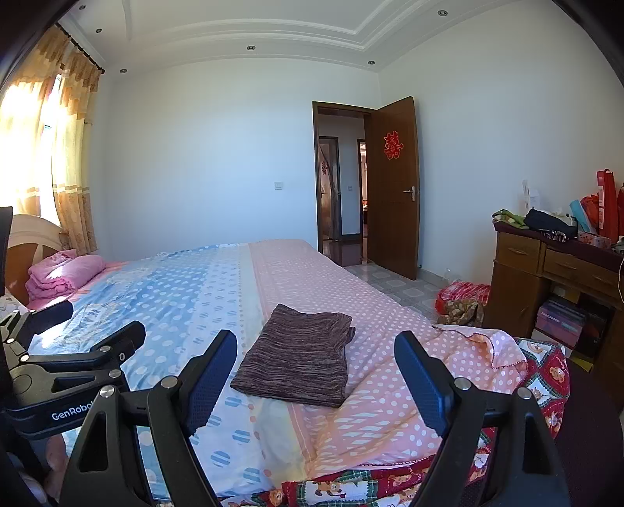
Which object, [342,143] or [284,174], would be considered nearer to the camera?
[284,174]

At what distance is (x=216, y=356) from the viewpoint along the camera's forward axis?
9.9cm

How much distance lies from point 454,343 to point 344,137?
15.354ft

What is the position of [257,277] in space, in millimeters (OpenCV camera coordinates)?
(-242, 40, 983)

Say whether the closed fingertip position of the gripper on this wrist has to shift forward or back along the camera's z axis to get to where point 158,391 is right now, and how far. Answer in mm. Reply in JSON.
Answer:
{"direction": "back", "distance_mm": 61}

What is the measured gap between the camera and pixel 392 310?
0.647 m

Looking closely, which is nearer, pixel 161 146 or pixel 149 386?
pixel 149 386

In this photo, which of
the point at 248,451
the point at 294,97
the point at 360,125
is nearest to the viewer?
the point at 248,451

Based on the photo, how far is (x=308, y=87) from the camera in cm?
231.3

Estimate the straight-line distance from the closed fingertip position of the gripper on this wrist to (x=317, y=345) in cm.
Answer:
35.4

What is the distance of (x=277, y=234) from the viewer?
2671 millimetres

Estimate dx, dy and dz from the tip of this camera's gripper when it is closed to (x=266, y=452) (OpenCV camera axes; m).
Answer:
(-0.071, 0.233, 0.139)

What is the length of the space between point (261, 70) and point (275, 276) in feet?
8.741

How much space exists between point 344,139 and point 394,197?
7.824 feet

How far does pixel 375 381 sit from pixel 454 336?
0.233 metres

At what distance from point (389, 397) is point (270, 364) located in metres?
0.223

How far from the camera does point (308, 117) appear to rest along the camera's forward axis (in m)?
2.428

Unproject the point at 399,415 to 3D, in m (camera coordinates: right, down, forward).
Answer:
(0.128, 0.224, 0.296)

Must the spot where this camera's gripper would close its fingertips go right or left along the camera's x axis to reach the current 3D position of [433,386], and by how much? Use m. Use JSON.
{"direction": "right", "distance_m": 0.046}

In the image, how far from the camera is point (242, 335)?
56.7 centimetres

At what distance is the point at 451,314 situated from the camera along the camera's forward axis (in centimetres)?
150.1

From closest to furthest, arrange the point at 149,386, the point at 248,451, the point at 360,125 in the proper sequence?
the point at 248,451
the point at 149,386
the point at 360,125

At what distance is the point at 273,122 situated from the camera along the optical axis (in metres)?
2.329

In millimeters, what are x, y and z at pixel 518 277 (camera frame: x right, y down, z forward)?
(1062, 48, 910)

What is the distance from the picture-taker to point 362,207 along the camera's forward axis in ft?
15.530

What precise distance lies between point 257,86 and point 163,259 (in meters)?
2.196

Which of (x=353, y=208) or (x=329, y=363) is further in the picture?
(x=353, y=208)
